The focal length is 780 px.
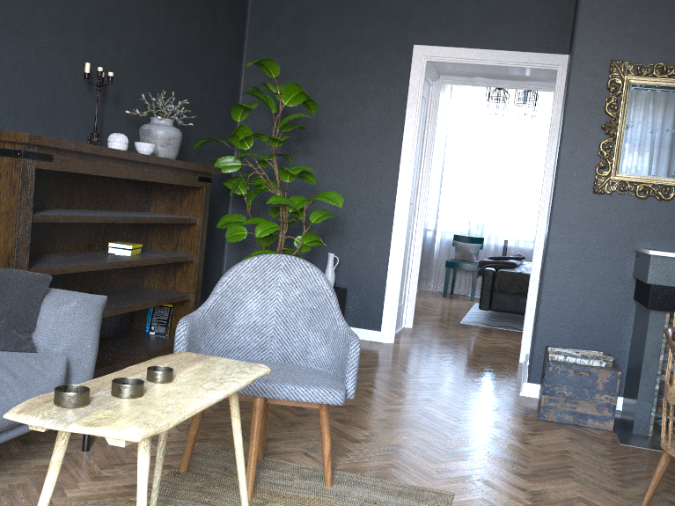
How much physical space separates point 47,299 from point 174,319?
2.15 meters

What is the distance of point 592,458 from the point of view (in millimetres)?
3516

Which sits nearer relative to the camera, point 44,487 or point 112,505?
point 44,487

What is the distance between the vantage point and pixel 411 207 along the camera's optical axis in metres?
6.63

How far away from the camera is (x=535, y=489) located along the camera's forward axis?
3025mm

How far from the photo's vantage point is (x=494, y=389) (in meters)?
4.77

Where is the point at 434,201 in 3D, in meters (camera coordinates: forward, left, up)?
(10.52, -1.31, 0.70)

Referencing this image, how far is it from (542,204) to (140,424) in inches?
182

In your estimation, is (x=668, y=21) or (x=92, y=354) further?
(x=668, y=21)

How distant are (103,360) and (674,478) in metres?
2.82

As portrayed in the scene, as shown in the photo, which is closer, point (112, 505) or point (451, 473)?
point (112, 505)

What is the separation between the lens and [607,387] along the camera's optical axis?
4.02 metres

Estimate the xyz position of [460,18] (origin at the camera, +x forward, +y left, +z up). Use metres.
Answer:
(5.85, -0.92, 1.75)

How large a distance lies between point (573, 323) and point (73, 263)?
9.29 feet

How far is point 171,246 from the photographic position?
497 centimetres

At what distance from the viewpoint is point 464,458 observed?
10.9ft

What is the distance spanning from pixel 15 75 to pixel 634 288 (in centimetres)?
349

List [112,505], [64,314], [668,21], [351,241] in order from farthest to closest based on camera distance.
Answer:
[351,241] → [668,21] → [64,314] → [112,505]

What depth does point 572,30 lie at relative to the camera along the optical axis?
5.42m

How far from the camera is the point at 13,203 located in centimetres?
316

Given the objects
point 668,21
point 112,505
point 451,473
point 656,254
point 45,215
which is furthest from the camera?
point 668,21

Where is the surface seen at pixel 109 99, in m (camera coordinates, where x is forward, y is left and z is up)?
(4.48, 1.29, 0.87)

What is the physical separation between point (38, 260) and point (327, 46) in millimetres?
3196
